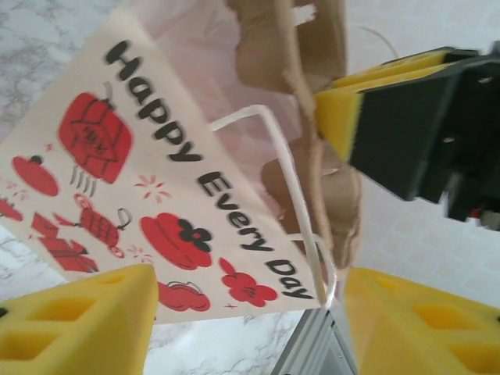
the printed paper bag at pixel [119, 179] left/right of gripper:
left
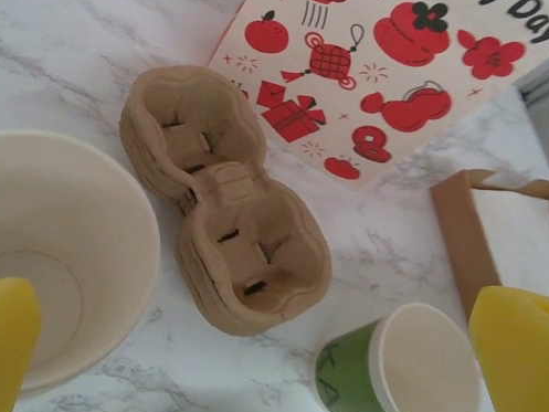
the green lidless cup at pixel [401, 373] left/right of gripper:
right
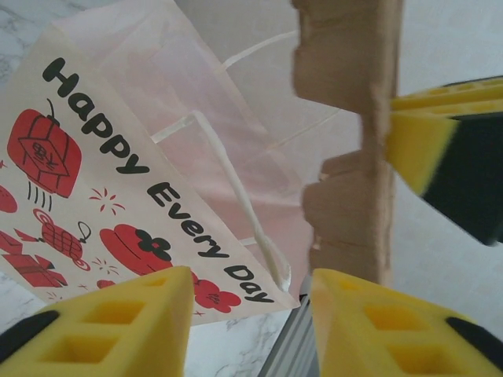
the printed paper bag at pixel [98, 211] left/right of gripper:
left
